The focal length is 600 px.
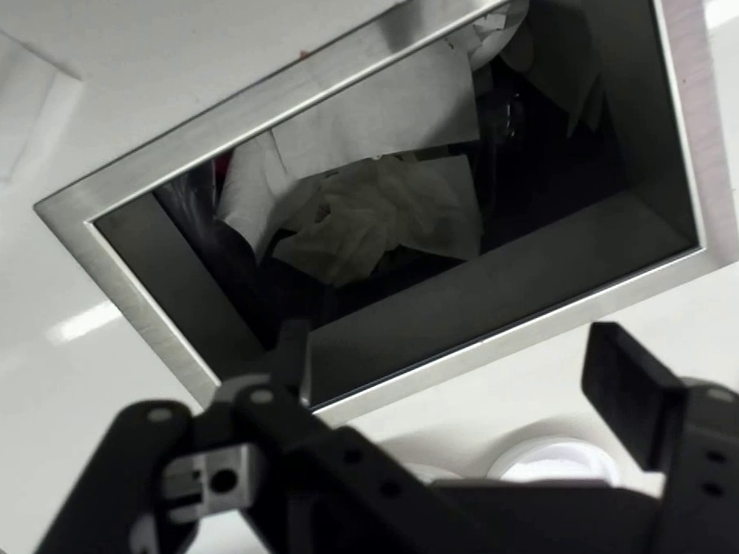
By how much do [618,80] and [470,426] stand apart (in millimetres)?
213

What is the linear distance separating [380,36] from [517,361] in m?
0.202

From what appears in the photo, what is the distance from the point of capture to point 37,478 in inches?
13.96

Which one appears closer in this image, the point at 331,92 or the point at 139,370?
the point at 331,92

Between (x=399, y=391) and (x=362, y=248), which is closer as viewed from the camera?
(x=399, y=391)

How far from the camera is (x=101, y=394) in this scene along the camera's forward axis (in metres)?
0.326

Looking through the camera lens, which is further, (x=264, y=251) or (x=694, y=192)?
(x=264, y=251)

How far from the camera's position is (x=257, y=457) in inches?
4.32

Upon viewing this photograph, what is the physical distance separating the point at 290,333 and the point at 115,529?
7.2 cm

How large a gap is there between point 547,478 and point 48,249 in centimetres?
32.4

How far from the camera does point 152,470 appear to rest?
94 millimetres

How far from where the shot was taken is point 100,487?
8.9 centimetres

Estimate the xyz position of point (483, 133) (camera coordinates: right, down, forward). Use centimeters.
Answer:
(10.4, -13.1, 55.4)

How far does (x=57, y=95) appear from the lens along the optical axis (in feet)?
0.769

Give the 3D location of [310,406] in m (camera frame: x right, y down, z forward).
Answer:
(-0.034, 0.075, 0.339)

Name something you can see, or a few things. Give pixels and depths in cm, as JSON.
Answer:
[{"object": "crumpled paper", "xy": [373, 221], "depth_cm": 51.5}, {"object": "white sheet", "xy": [393, 107], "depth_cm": 42.9}]

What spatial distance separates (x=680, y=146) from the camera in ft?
0.907

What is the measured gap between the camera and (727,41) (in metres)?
0.263
